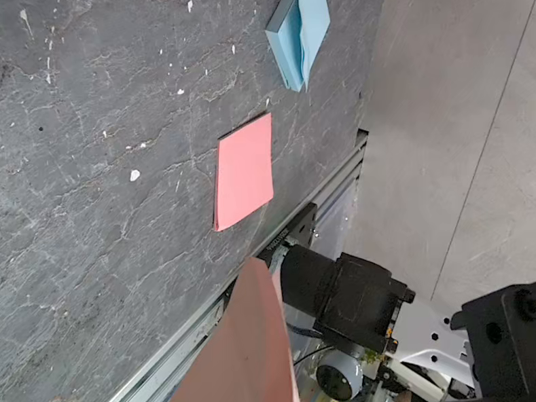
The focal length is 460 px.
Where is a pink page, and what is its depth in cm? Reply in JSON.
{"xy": [247, 147], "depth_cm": 37.0}
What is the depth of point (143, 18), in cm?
22.9
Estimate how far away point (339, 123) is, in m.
0.590
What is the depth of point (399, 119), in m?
0.716
